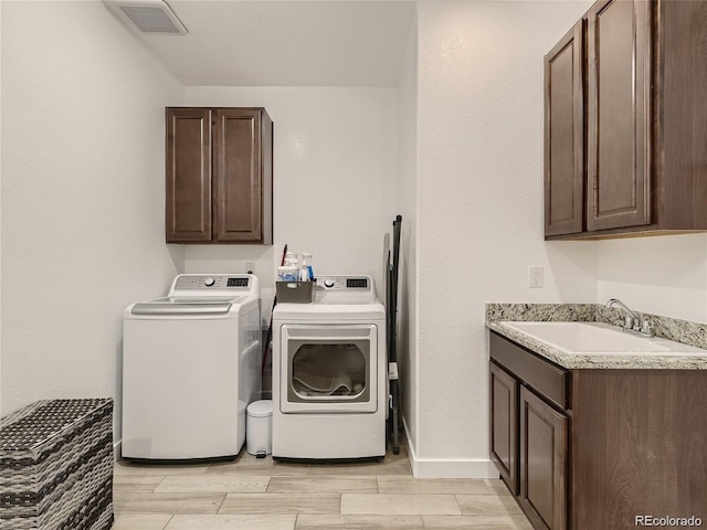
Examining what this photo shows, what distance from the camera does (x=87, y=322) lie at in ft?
8.14

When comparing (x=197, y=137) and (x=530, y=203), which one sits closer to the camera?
(x=530, y=203)

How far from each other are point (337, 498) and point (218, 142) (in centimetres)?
257

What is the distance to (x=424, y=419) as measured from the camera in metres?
2.60

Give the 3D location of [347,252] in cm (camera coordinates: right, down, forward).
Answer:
(-5, -11, 385)

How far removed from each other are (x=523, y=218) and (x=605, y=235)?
0.57m

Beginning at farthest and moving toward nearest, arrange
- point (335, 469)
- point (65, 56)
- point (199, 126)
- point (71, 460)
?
point (199, 126), point (335, 469), point (65, 56), point (71, 460)

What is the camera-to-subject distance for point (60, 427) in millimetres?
1771

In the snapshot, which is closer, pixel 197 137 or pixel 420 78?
pixel 420 78

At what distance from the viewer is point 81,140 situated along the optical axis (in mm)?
2434

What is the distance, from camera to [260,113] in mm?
3441

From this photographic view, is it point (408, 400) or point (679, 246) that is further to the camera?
point (408, 400)

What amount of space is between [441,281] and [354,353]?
0.70m

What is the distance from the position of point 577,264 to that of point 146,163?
2.85 meters

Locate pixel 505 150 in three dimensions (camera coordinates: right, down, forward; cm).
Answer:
(86, -65, 257)

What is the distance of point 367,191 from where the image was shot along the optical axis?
12.7 feet

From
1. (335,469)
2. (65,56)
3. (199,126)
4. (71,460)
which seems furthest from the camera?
(199,126)

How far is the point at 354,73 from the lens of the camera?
3.56 metres

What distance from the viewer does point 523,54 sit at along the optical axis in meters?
2.56

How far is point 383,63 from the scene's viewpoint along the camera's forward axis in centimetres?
337

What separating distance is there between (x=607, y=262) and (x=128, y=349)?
2788 millimetres

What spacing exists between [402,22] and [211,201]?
1.83 metres

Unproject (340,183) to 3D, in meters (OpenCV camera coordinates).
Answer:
(-0.11, -0.69, 3.86)
